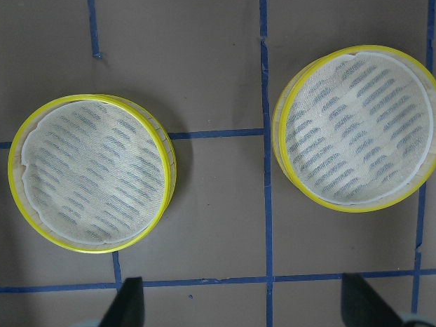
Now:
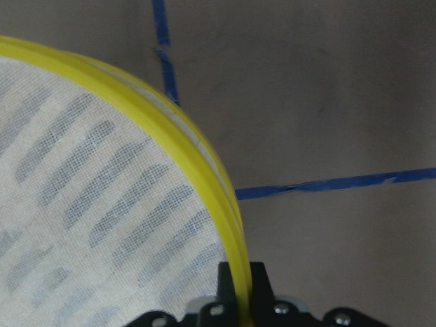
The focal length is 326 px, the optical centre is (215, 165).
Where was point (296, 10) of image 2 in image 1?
[342, 22]
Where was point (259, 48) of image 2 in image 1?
[318, 42]
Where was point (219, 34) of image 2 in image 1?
[296, 32]
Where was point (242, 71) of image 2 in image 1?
[307, 55]
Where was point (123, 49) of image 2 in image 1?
[239, 36]
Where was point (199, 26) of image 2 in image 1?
[285, 26]
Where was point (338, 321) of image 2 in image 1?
on the gripper
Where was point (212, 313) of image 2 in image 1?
on the gripper
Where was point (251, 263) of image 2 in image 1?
on the gripper
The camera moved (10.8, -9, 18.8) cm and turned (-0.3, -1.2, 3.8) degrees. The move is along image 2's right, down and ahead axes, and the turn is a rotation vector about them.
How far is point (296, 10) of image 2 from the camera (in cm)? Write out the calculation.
In image 1: (342, 22)
Lens distortion: small
Without the rotation = (342, 22) rotated by (0.3, 1.2, -3.8) degrees = (340, 10)
Parallax in x = 340 - 296 = 44 px
Pixels from centre = 340 - 215 = 125 px
Depth = (focal length · move right - pixels from centre · move ahead) / parallax = (326 · 10.8 - 125 · 18.8) / 44 = (3520.8 - 2350) / 44 = 1170.8 / 44 = 26.6 cm
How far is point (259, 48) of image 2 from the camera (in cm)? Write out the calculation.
In image 1: (318, 42)
Lens distortion: small
Without the rotation = (318, 42) rotated by (0.3, 1.2, -3.8) degrees = (317, 32)
Parallax in x = 317 - 259 = 58 px
Pixels from centre = 317 - 215 = 102 px
Depth = (focal length · move right - pixels from centre · move ahead) / parallax = (326 · 10.8 - 102 · 18.8) / 58 = (3520.8 - 1917.6) / 58 = 1603.2 / 58 = 27.6 cm
